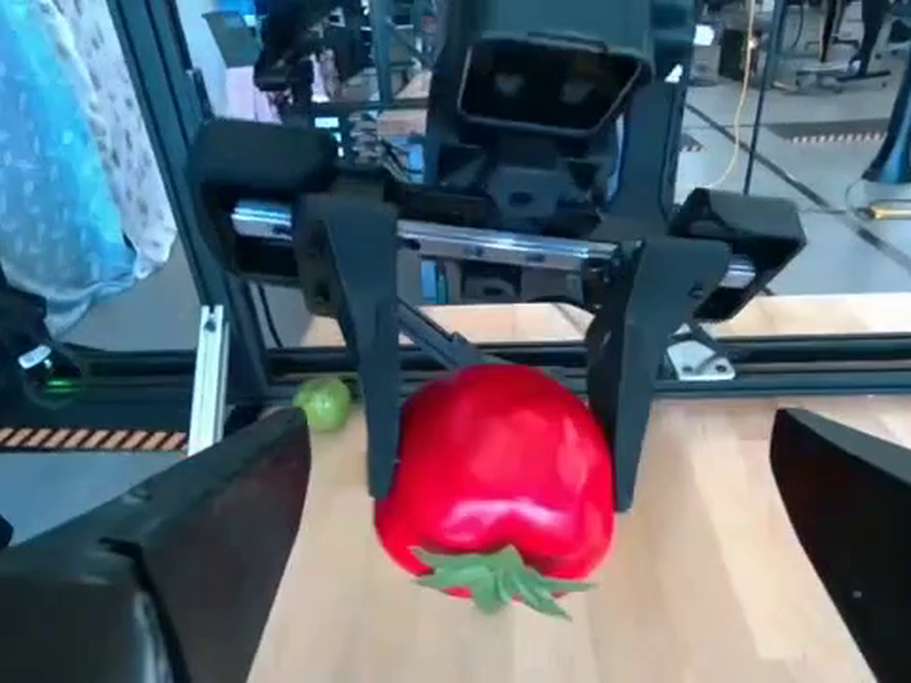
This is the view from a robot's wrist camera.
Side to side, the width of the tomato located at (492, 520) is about 2.2 inches.
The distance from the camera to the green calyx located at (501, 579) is 5.5 inches.
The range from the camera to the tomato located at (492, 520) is 5.5 inches.
